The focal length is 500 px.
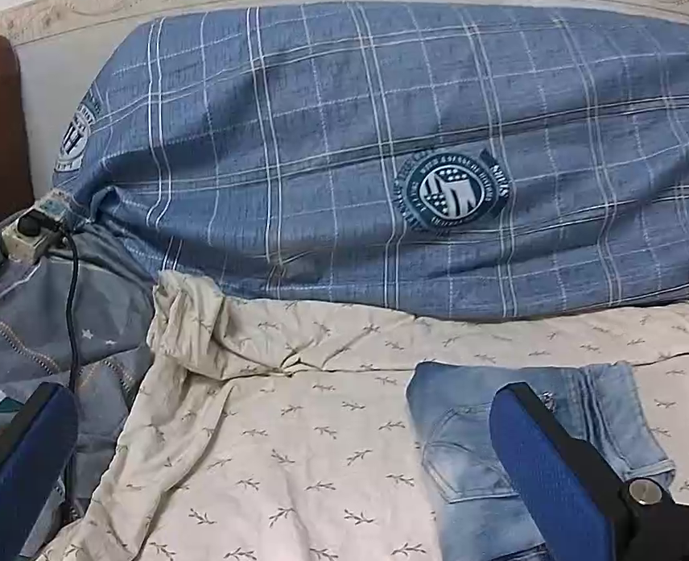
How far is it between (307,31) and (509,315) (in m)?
0.479

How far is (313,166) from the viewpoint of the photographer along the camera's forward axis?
25.69 inches

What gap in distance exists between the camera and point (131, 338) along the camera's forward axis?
543 mm

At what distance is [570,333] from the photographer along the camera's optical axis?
59.3 cm

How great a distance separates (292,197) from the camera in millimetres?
642

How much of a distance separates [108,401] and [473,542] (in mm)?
362

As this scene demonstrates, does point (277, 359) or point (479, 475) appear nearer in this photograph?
point (479, 475)

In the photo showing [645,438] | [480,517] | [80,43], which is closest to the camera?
[480,517]

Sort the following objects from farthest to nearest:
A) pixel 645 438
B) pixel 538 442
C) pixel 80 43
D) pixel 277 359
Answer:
pixel 80 43 → pixel 277 359 → pixel 645 438 → pixel 538 442

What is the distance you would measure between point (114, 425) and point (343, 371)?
0.882 feet

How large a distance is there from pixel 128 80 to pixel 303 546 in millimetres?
653

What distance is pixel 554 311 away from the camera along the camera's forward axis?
61.6 cm

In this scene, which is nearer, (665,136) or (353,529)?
(353,529)

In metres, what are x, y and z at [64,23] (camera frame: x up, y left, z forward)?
(0.547, 0.586, 0.823)

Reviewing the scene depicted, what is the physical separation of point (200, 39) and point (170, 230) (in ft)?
0.976

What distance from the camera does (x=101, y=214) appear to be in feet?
2.096

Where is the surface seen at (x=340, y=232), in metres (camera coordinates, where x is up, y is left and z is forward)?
(0.059, 0.005, 0.614)

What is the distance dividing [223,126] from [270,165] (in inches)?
3.34

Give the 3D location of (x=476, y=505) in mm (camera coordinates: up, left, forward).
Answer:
(-163, -99, 323)

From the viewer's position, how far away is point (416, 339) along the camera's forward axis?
61.3 centimetres

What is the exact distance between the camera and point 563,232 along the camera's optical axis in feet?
2.048

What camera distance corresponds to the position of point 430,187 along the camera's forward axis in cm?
63.3
